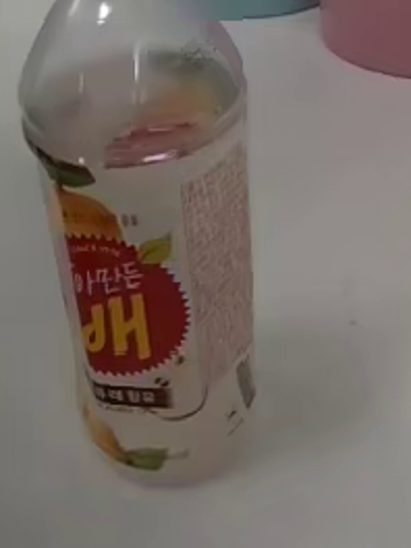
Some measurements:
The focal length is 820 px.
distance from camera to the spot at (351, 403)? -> 33.2 centimeters
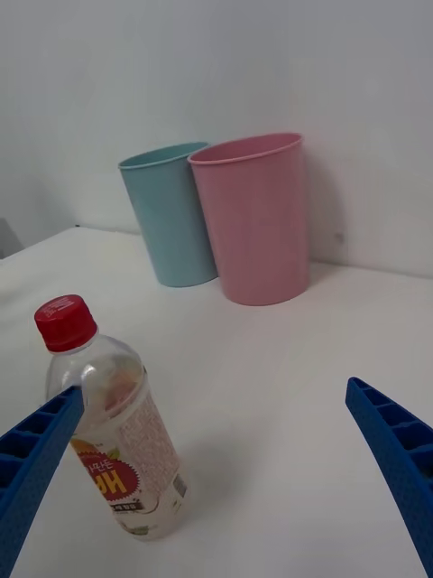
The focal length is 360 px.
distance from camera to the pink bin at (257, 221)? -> 48.2 centimeters
